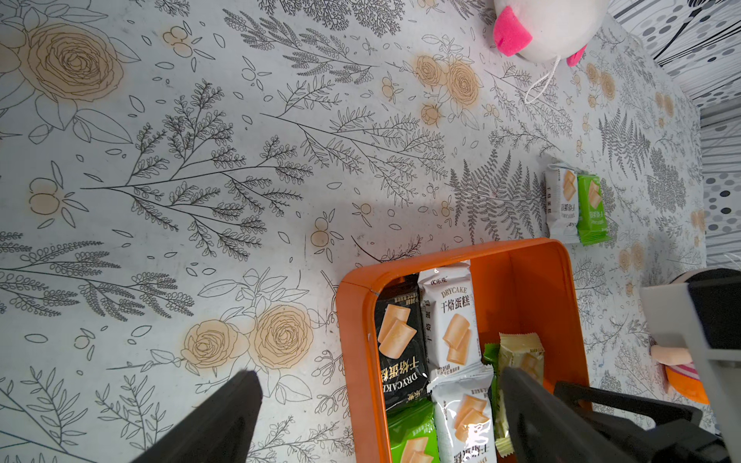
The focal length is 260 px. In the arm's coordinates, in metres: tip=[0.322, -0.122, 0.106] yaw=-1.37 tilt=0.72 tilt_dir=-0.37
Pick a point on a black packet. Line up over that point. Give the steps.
Black packet: pixel (405, 370)
Spot straight below the gripper: (316, 326)
Error right in the picture ≈ 0.051 m
Error up in the picture ≈ -0.025 m
Picture right, in the arm's axes = (cos(yaw), sin(yaw)) = (cos(-1.37), sin(-1.37)) = (0.199, -0.980)
Picture up, in the arm's axes = (-sin(yaw), cos(yaw)) = (0.980, 0.199)
Move = error right × picture right + error up × picture up = 0.051 × (0.199, -0.980) + (-0.025) × (0.980, 0.199) = (-0.014, -0.055) m
Target = tip + move = (0.322, -0.122) + (-0.014, -0.055) = (0.308, -0.177) m
Length of the move = √((-0.014)² + (-0.055)²) = 0.057 m
Lined up already (within 0.02 m)? 0.057 ≥ 0.02, so no
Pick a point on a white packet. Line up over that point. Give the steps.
White packet: pixel (464, 421)
Spot straight below the gripper: (316, 326)
Error right in the picture ≈ 0.100 m
Error up in the picture ≈ -0.065 m
Picture right, in the arm's axes = (cos(yaw), sin(yaw)) = (cos(-1.37), sin(-1.37)) = (0.199, -0.980)
Picture up, in the arm's axes = (-sin(yaw), cos(yaw)) = (0.980, 0.199)
Move = error right × picture right + error up × picture up = 0.100 × (0.199, -0.980) + (-0.065) × (0.980, 0.199) = (-0.044, -0.111) m
Target = tip + move = (0.322, -0.122) + (-0.044, -0.111) = (0.278, -0.233) m
Length of the move = √((-0.044)² + (-0.111)²) = 0.119 m
Lined up already (within 0.02 m)? 0.119 ≥ 0.02, so no
